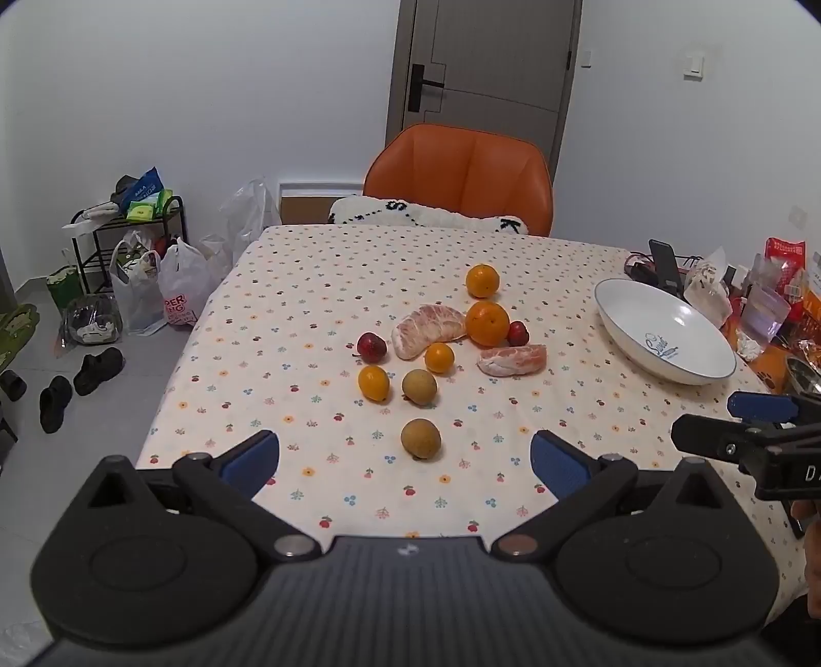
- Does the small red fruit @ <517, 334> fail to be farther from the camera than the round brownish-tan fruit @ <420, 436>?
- no
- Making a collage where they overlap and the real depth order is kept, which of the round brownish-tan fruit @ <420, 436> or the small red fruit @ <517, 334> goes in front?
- the round brownish-tan fruit
